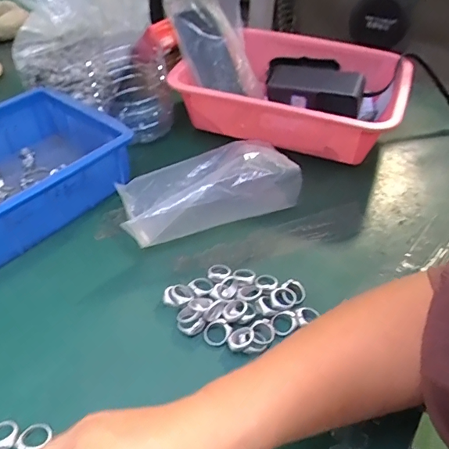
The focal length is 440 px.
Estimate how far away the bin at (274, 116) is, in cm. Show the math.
Opposite edges: (172, 68), (403, 119)
Actual size ≈ 33.5 cm
Apparent size = √((403 - 172)² + (119 - 68)²) = 237 px
Depth = focal length · actual size / apparent size = 440 · 33.5 / 237 = 62.2 cm
